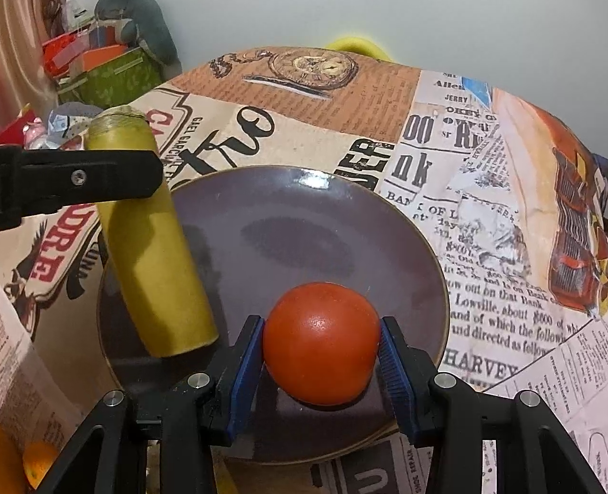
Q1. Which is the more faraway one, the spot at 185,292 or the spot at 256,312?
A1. The spot at 256,312.

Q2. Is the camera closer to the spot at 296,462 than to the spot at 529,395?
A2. Nope.

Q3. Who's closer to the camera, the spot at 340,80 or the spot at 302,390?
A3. The spot at 302,390.

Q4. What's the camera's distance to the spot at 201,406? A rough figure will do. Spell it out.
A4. Seven centimetres.

